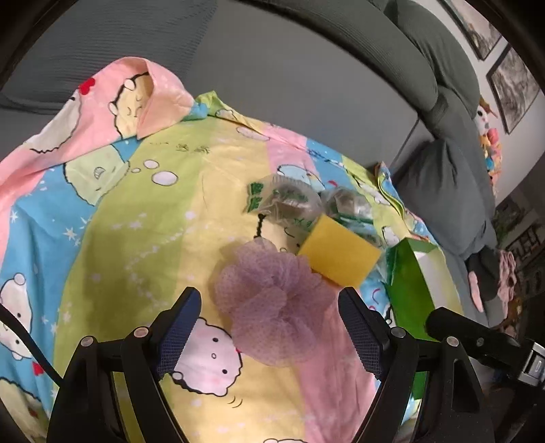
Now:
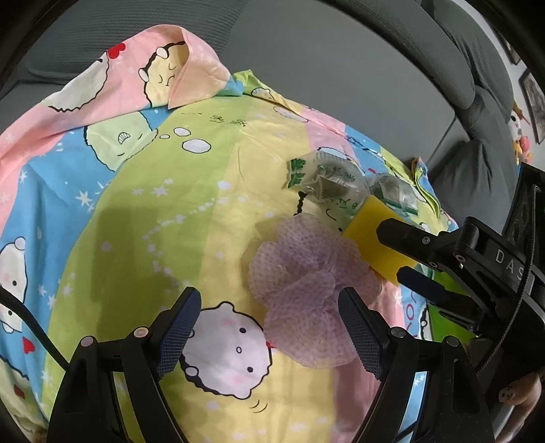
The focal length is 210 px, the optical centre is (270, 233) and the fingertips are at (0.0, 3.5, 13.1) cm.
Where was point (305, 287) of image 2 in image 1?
[262, 301]
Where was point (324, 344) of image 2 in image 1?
[283, 347]
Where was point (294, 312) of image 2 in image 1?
[255, 322]
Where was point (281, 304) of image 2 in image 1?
[243, 316]
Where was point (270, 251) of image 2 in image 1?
[231, 273]
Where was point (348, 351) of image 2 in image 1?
[305, 352]
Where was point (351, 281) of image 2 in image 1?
[304, 292]
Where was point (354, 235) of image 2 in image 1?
[309, 250]
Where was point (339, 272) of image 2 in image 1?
[292, 286]
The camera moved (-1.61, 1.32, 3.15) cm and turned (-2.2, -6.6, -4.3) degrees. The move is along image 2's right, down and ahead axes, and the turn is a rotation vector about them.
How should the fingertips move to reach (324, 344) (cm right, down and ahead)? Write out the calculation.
In image 1: (283, 347)
Lens distortion: too large to triangulate
Depth by eye ≈ 12.5 cm
Right of the camera ≈ 3.7 cm
Down from the camera ≈ 7.5 cm
From the fingertips = (right, down, depth) - fingertips = (3.7, 7.5, 12.5) - (0.0, 3.5, 13.1) = (3.7, 4.0, -0.6) cm
Would closing now pinch that exact spot? no
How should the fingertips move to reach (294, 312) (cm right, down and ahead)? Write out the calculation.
In image 1: (255, 322)
Lens distortion: too large to triangulate
Depth by eye ≈ 13.3 cm
Right of the camera ≈ 1.6 cm
Down from the camera ≈ 5.3 cm
From the fingertips = (right, down, depth) - fingertips = (1.6, 5.3, 13.3) - (0.0, 3.5, 13.1) = (1.6, 1.8, 0.2) cm
Would closing now pinch that exact spot? no
